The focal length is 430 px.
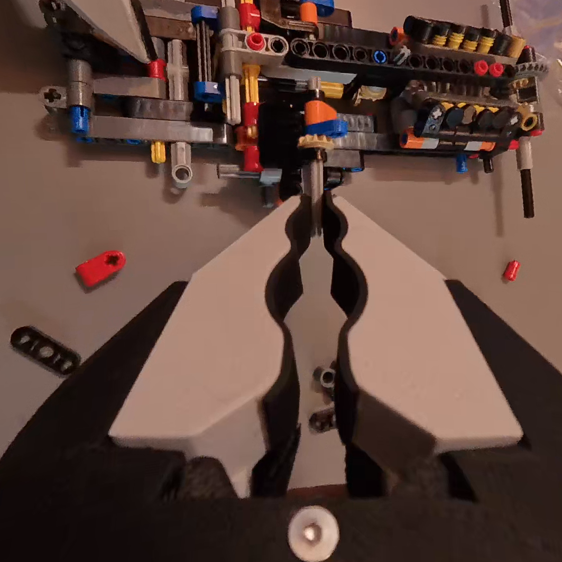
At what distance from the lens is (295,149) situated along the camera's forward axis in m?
0.145

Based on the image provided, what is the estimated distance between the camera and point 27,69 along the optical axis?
0.154m

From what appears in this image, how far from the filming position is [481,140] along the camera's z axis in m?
0.176

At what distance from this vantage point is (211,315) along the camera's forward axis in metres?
0.088

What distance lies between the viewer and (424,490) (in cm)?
5.8

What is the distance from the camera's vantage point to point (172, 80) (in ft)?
0.514

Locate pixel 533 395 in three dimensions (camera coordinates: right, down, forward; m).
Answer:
(0.042, 0.018, 0.069)

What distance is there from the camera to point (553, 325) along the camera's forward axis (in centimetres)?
22.1

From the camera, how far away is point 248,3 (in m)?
0.147

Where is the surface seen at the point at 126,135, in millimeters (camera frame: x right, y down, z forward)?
(-55, -54, 154)

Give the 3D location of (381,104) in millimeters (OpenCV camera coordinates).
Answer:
(46, -79, 178)

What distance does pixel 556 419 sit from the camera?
0.065 m
